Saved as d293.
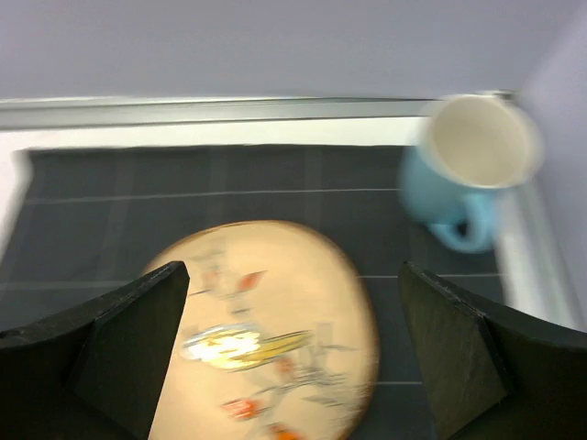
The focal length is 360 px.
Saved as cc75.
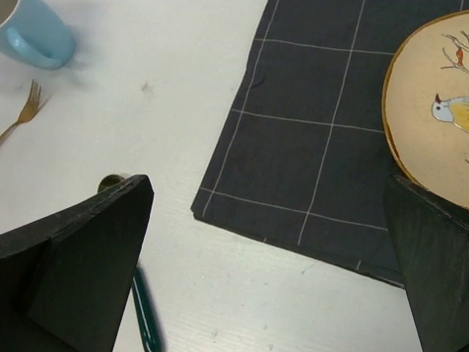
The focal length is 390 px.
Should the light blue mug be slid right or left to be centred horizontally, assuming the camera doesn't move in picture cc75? Right
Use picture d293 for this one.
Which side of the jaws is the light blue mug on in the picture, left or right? Right
